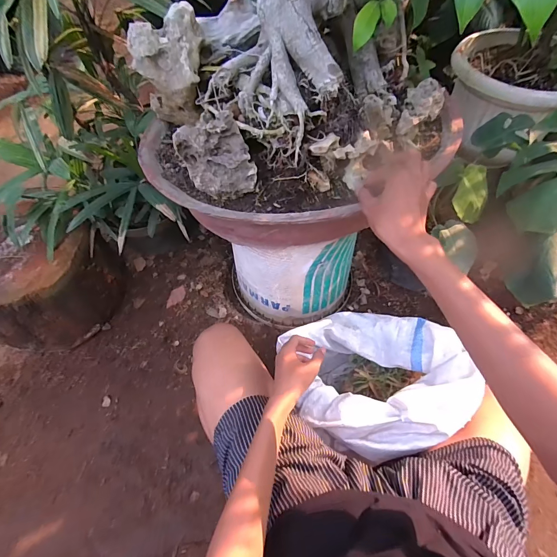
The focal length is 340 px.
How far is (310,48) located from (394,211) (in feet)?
0.699

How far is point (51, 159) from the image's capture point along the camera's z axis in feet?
2.483

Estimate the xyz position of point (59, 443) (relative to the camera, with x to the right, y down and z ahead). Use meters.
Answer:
(-0.500, 0.377, 0.775)

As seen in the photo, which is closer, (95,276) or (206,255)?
(95,276)

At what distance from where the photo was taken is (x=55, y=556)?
66.9cm

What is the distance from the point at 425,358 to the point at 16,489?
0.899 meters

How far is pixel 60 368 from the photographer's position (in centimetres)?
84.7

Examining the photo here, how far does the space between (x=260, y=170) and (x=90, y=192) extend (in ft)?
1.546

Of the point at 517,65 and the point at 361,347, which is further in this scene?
the point at 517,65

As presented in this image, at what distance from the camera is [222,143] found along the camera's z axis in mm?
436

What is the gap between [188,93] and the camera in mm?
446

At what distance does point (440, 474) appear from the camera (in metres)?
0.496

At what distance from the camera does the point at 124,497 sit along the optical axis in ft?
2.339

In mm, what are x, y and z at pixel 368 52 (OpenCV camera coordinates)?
(127, -319, 482)

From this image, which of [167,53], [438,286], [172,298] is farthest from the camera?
[172,298]

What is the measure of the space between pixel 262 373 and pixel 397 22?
593 millimetres

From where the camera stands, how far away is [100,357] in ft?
2.804

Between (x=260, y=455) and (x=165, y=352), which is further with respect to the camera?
(x=165, y=352)

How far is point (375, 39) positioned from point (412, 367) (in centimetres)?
57.0

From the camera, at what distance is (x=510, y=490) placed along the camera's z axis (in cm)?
51.1

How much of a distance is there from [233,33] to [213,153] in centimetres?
17.1

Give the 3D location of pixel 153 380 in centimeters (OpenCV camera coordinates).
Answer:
(-30.8, 25.1, 83.5)

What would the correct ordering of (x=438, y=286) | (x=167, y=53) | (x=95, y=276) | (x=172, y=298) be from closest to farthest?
(x=438, y=286) < (x=167, y=53) < (x=95, y=276) < (x=172, y=298)
